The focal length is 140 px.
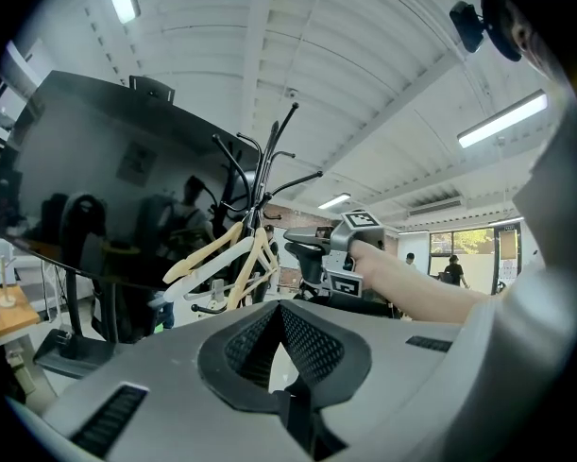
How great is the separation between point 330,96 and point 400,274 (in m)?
1.92

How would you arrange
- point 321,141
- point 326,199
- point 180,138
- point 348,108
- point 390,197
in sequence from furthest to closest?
point 326,199
point 390,197
point 321,141
point 348,108
point 180,138

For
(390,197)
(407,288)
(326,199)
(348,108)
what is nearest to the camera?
(407,288)

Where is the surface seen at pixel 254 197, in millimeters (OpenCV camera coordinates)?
(-111, -109, 451)

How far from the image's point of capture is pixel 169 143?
384 mm

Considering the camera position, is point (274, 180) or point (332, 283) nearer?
point (332, 283)

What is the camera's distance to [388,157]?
1935mm

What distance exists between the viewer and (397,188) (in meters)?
2.70

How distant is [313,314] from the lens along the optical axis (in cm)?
8.1

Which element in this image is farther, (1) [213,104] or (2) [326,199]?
(2) [326,199]

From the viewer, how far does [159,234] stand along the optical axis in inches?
15.54

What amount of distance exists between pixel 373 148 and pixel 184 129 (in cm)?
242.8

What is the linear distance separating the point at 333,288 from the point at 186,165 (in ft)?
2.04

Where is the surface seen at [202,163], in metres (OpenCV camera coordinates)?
(-0.347, -0.272, 0.488)

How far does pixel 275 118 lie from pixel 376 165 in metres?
1.91

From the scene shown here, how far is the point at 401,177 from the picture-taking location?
91.32 inches

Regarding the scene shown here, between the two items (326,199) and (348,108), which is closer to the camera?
(348,108)

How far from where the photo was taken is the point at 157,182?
14.74 inches

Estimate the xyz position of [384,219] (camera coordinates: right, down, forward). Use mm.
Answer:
(3176, -353, 4217)

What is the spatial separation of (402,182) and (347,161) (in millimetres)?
1397

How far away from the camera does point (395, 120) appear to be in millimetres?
1242

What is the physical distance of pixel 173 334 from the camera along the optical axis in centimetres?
5.0

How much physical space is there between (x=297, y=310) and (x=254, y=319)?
0.03 meters
